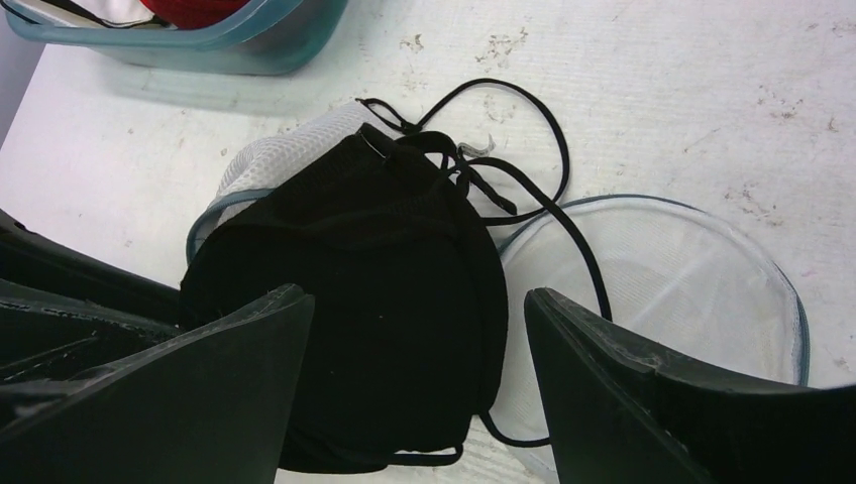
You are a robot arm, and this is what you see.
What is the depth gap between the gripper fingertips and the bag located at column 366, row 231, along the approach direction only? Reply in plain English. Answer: The gripper's remaining advance to be level with the bag located at column 366, row 231 is 5.2 centimeters.
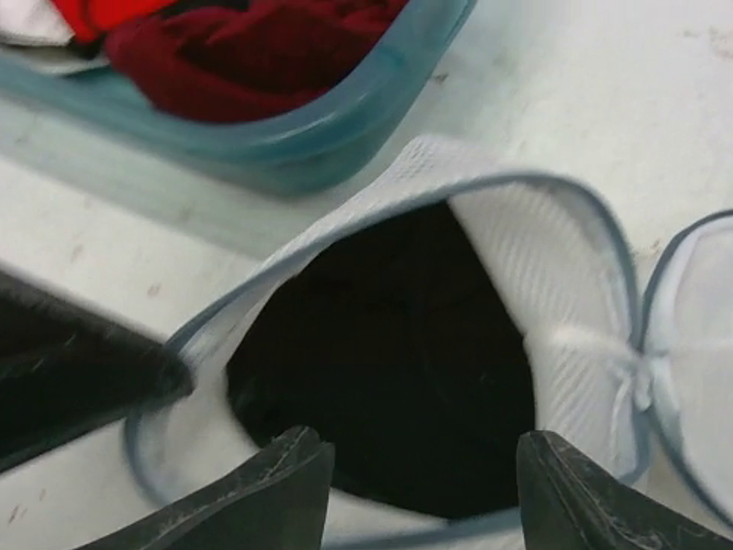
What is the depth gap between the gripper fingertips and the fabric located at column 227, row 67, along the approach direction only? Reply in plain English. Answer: The gripper's remaining advance to be level with the fabric located at column 227, row 67 is 21.2 centimeters.
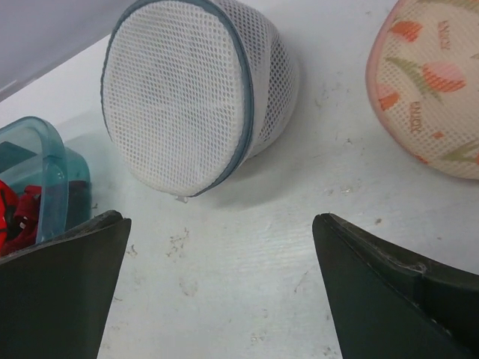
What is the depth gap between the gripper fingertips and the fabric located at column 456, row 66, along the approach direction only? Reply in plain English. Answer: The gripper's remaining advance to be level with the fabric located at column 456, row 66 is 12.4 centimeters.
